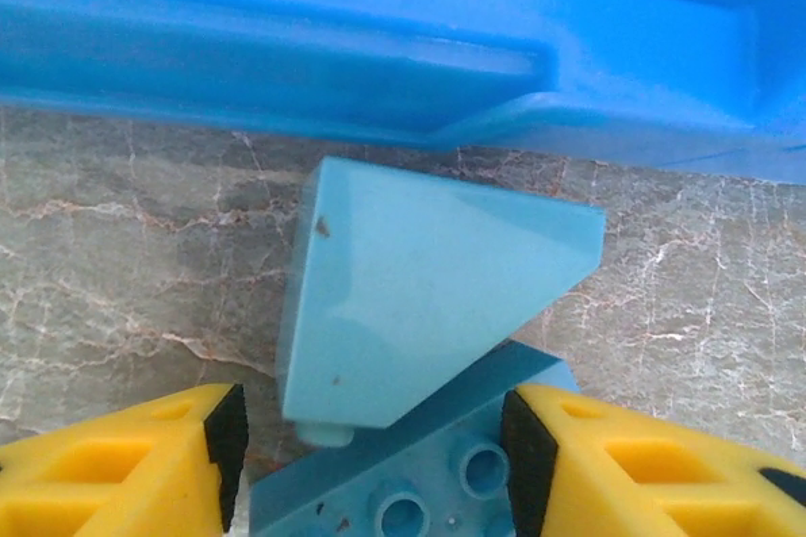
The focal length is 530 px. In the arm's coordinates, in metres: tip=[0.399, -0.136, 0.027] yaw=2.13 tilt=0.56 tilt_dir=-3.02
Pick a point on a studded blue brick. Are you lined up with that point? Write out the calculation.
Studded blue brick: at (429, 475)
Where the gripper would land: (373, 410)
Error right in the picture ~ 0.008 m
Error up in the picture ~ -0.010 m
Picture right, in the arm's axes = (cos(yaw), sin(yaw)) = (cos(2.13), sin(2.13)) = (-0.531, 0.848)
Picture up, in the arm's axes = (-sin(yaw), cos(yaw)) = (-0.848, -0.531)
Move = error right * picture right + error up * picture up = 0.008 * (-0.531, 0.848) + (-0.010) * (-0.848, -0.531) = (0.004, 0.012) m
Goal = tip + move = (0.399, -0.136) + (0.004, 0.012) = (0.403, -0.124) m
Distance to move = sqrt(0.004**2 + 0.012**2) = 0.013 m
Lined up (within 0.02 m)? 0.013 < 0.02, so yes
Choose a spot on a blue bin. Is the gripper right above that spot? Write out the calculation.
Blue bin: at (606, 23)
Where the gripper would land: (373, 410)
Error right in the picture ~ 0.019 m
Error up in the picture ~ 0.054 m
Picture right, in the arm's axes = (cos(yaw), sin(yaw)) = (cos(2.13), sin(2.13)) = (-0.531, 0.848)
Picture up, in the arm's axes = (-sin(yaw), cos(yaw)) = (-0.848, -0.531)
Move = error right * picture right + error up * picture up = 0.019 * (-0.531, 0.848) + 0.054 * (-0.848, -0.531) = (-0.056, -0.013) m
Goal = tip + move = (0.399, -0.136) + (-0.056, -0.013) = (0.343, -0.149) m
Distance to move = sqrt((-0.056)**2 + (-0.013)**2) = 0.057 m
Lined up (within 0.02 m)? 0.057 >= 0.02, so no
